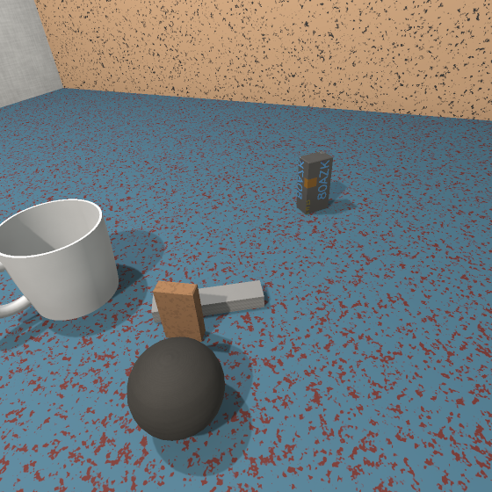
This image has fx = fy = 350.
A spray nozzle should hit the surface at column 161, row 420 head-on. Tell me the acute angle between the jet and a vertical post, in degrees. 66°.
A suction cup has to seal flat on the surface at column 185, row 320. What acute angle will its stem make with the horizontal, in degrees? 0°.
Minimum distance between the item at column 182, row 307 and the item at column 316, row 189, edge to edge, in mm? 191 millimetres.
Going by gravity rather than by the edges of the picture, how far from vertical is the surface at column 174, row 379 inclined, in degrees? 66°.
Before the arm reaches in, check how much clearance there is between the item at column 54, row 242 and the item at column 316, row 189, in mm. 207 millimetres.
